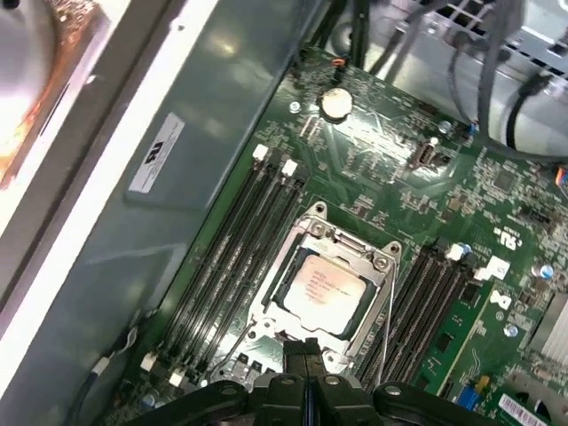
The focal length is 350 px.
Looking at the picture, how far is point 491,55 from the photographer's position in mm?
171

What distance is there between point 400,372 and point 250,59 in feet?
0.676

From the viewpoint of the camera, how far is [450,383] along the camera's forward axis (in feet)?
0.720

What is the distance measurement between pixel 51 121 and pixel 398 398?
0.942 feet

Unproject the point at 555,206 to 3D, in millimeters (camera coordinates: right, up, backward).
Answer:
(181, 7, -231)

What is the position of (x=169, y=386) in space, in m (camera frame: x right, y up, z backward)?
(-0.075, -0.112, -0.231)

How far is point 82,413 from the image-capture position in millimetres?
186

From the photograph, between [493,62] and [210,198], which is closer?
[493,62]

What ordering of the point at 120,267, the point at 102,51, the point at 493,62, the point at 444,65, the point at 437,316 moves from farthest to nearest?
the point at 444,65
the point at 437,316
the point at 493,62
the point at 120,267
the point at 102,51

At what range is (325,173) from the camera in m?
0.234

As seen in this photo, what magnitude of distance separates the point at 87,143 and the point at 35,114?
0.222 meters

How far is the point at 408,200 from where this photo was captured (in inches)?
9.16

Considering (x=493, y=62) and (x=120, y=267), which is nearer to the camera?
(x=120, y=267)

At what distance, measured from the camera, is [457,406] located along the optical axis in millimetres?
98

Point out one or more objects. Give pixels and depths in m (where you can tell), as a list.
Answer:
- silver cpu cover [342,245]: 0.227 m
- thin wire locking lever [389,316]

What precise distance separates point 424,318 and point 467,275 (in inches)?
1.50

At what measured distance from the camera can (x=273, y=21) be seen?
16.8 centimetres

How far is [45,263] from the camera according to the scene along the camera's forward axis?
8.4cm
